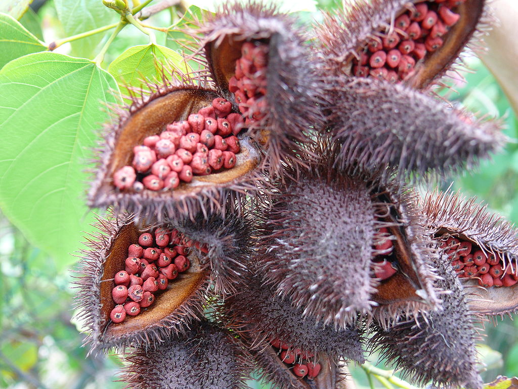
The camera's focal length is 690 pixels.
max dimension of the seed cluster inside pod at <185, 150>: 0.033 metres.
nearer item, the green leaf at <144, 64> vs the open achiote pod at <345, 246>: The open achiote pod.
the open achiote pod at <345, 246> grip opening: 0.036 metres.
